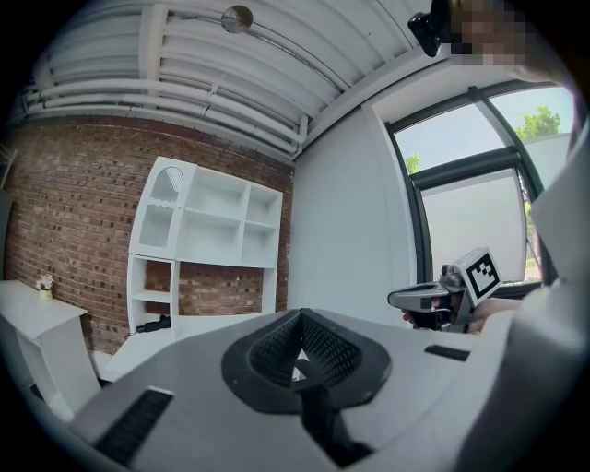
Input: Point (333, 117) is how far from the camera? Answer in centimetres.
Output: About 109.3 cm
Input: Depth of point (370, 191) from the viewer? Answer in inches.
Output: About 33.0 in
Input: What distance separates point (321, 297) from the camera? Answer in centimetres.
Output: About 104.6 cm
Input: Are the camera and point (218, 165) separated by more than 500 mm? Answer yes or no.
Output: Yes
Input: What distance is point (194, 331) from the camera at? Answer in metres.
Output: About 0.698 m
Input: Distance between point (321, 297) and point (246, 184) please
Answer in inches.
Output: About 41.7 in
